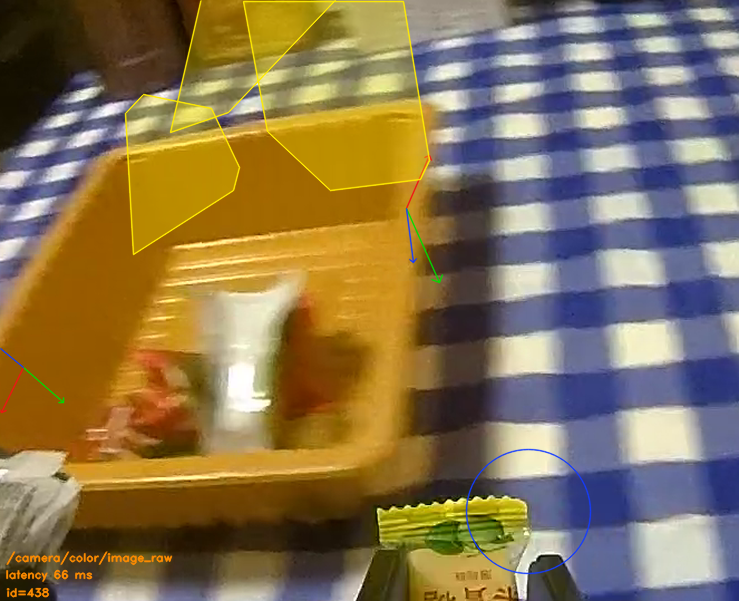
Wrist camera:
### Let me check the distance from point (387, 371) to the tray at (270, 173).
about 234 mm

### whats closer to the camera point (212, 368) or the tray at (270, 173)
point (212, 368)

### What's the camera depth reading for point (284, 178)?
about 499 mm

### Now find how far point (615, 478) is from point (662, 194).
about 203 mm

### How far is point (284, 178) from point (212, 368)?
about 168 mm

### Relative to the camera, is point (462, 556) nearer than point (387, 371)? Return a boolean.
true

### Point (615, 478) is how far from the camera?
about 307 mm

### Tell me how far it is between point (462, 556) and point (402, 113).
about 360 mm

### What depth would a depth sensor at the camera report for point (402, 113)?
about 471 mm

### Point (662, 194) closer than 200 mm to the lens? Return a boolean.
false

